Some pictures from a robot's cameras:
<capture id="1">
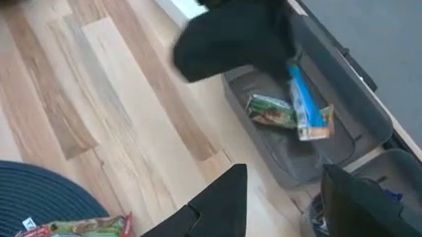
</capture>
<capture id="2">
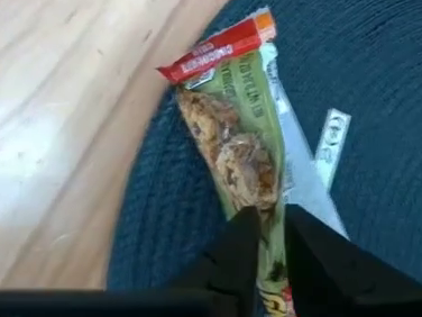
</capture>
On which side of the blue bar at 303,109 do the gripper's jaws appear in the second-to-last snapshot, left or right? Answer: Left
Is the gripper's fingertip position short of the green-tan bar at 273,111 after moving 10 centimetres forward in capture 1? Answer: Yes
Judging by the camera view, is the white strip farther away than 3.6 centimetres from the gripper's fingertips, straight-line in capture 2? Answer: Yes
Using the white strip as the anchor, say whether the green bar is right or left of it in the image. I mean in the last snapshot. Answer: Left
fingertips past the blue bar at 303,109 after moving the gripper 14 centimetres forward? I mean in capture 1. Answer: No
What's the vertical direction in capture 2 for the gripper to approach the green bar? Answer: Up
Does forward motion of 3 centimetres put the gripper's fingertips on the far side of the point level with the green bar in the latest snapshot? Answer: Yes
